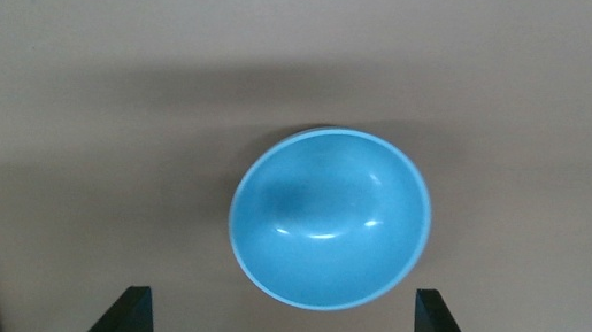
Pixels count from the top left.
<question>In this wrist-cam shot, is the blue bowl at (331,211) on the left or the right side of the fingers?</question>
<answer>Right</answer>
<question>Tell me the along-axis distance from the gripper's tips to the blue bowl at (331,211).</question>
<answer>Around 17.8 cm</answer>
